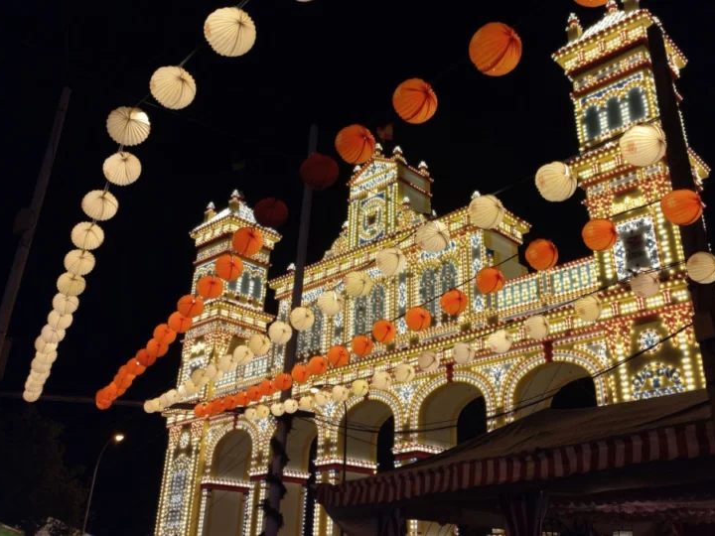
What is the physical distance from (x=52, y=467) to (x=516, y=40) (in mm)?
25494

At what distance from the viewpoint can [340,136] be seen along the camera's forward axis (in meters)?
7.63

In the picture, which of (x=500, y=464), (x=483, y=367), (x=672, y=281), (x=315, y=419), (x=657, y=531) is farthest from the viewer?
(x=315, y=419)

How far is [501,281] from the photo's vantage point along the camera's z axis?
12277 mm

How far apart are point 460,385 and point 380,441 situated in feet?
49.0

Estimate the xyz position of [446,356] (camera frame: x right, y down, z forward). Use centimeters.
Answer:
(253, 252, 1702)

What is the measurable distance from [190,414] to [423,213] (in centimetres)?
1262

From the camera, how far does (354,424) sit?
1987 cm

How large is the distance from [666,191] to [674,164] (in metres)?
8.80

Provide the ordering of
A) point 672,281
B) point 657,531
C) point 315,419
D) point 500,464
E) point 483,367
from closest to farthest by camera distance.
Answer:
point 500,464 < point 657,531 < point 672,281 < point 483,367 < point 315,419

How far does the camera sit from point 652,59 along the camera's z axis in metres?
5.89

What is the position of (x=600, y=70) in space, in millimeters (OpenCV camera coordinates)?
(6248, -5079, 15081)

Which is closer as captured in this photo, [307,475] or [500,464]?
[500,464]

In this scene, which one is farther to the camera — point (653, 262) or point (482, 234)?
point (482, 234)

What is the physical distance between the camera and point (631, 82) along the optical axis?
566 inches

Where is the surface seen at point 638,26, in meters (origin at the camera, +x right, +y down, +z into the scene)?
(7.04, -6.08, 14.62)

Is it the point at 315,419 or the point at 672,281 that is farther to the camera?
the point at 315,419

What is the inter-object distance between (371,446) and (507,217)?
8.56m

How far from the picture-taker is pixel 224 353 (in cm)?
2450

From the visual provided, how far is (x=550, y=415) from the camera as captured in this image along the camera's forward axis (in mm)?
8011

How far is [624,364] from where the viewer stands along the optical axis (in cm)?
1285

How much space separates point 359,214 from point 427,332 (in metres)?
5.77

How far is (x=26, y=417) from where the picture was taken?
84.0ft
